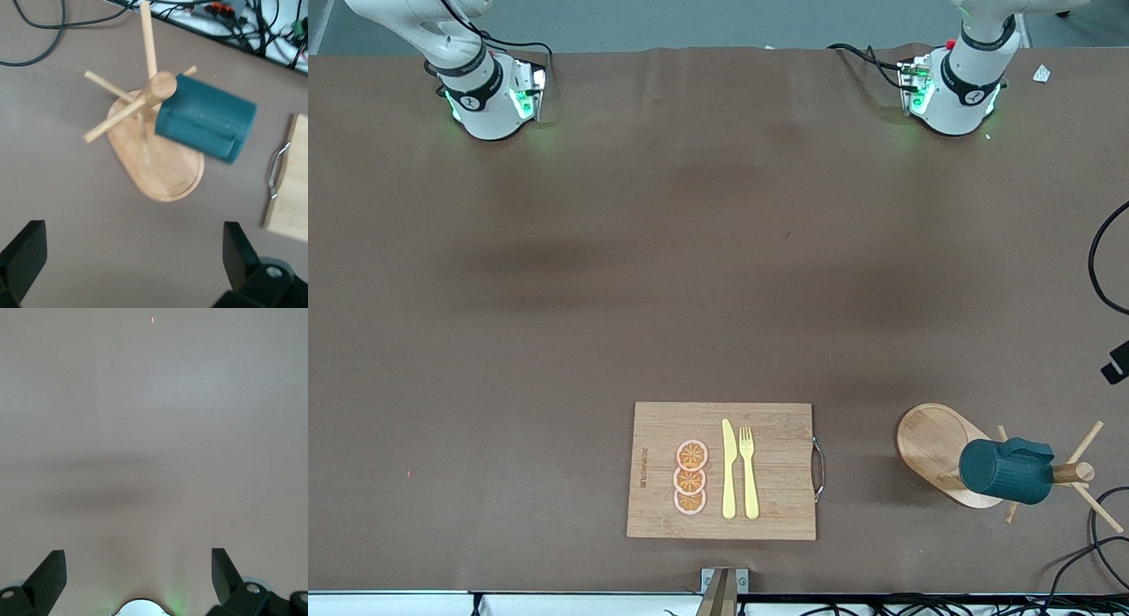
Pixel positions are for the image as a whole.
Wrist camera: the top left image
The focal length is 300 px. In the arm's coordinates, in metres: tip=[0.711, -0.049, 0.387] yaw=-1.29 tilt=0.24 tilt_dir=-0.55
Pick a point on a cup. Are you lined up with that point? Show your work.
Cup: at (207, 118)
Where the gripper would land: (110, 175)
Offset right in the picture ≈ 0.092 m
Offset up in the picture ≈ 0.078 m
Picture right, in the arm's axes = (cos(yaw), sin(yaw)) = (cos(-1.29), sin(-1.29)) = (0.277, -0.961)
Picture up, in the arm's axes = (-sin(yaw), cos(yaw)) = (0.961, 0.277)
Move = offset right · picture right + offset up · picture up = 0.092 · (0.277, -0.961) + 0.078 · (0.961, 0.277) = (0.100, -0.067) m
New position = tip + move = (0.711, -0.049) + (0.100, -0.067) = (0.811, -0.116) m
Length of the move = √(0.100² + (-0.067)²) = 0.120 m
Lined up (within 0.02 m)? 0.120 ≥ 0.02, so no
